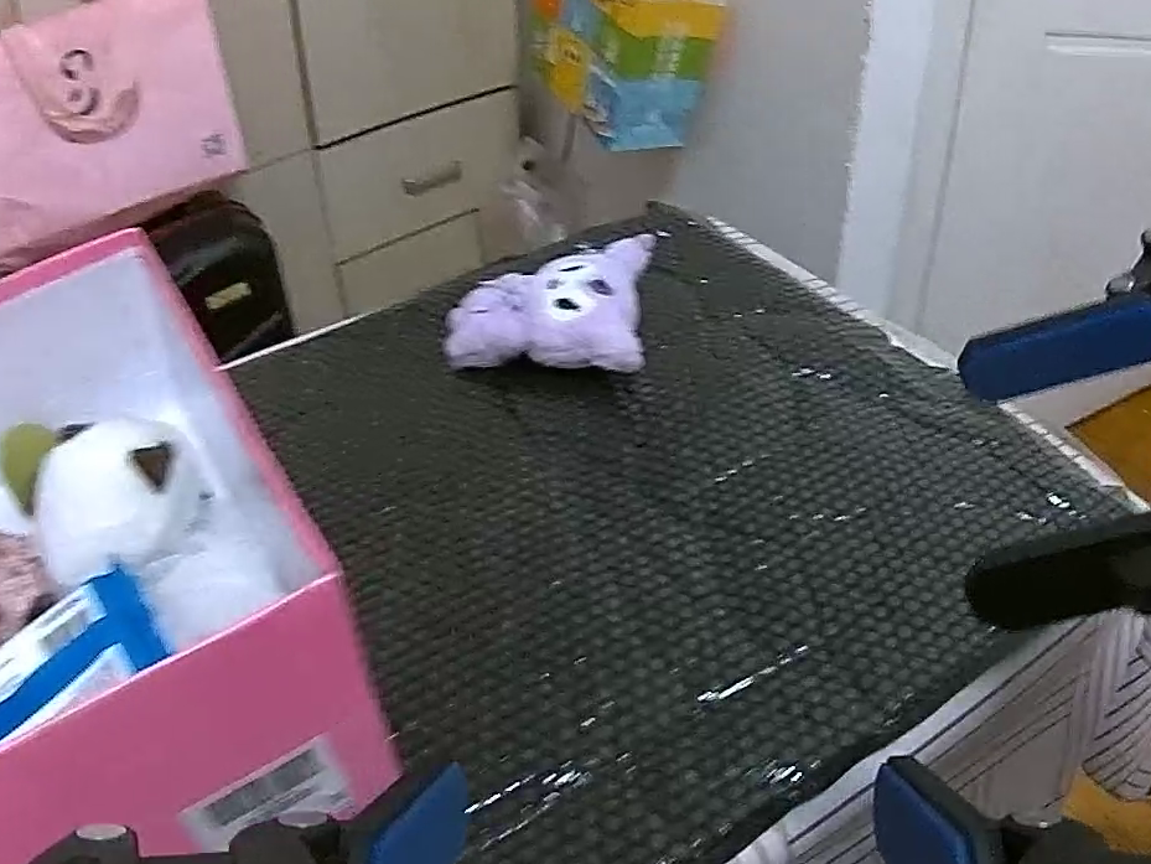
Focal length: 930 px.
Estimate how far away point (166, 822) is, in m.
0.22
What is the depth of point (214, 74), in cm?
83.5
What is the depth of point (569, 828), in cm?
29.1
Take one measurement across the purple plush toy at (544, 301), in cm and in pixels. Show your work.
Physical size ≈ 9.6 cm
Endpoints: (458, 300), (639, 303)
Size in the image = √((639 - 458)² + (303 - 300)²) = 181 px
